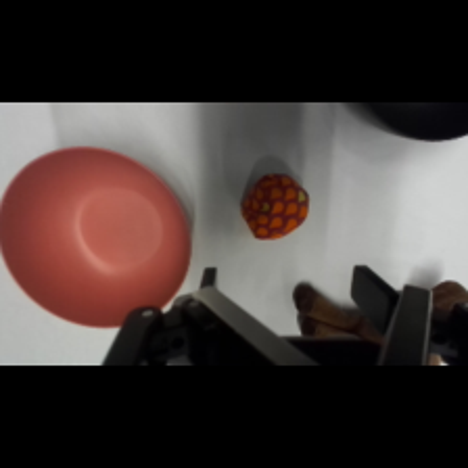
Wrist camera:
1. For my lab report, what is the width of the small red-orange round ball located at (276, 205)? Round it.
7 cm
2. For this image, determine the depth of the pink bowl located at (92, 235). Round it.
29 cm
